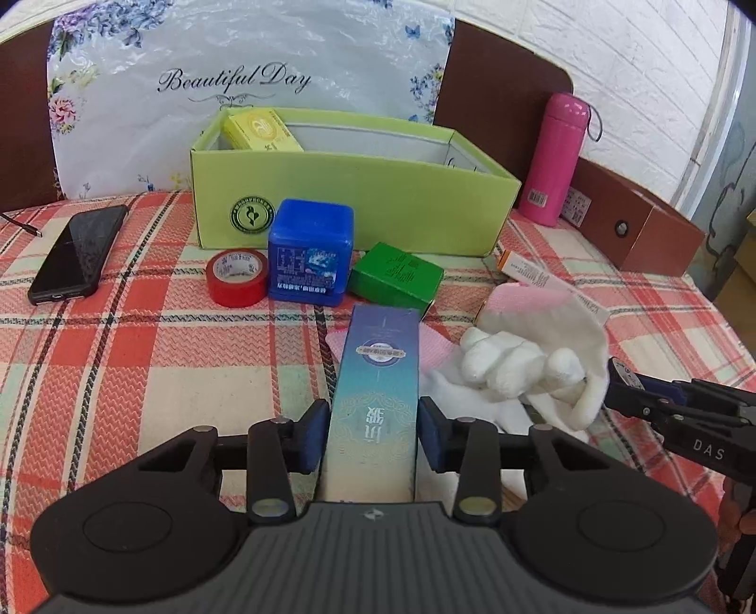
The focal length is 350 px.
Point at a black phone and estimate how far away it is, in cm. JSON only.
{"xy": [78, 255], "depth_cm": 22.4}
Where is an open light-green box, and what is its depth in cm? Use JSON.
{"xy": [358, 199], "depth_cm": 26.5}
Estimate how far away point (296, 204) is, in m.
0.24
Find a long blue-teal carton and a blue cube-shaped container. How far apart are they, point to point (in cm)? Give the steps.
Long blue-teal carton: at (378, 383), depth: about 14.1 cm
Blue cube-shaped container: at (310, 252), depth: about 21.5 cm
Offset in the image plane: about 7.9 cm
Depth offset = 21.5 - 14.1 = 7.4 cm
Straight-line distance = sqrt(offset in the image plane^2 + depth offset^2) = sqrt(7.9^2 + 7.4^2) = 10.8 cm
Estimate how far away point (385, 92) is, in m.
0.35
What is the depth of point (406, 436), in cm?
12.3
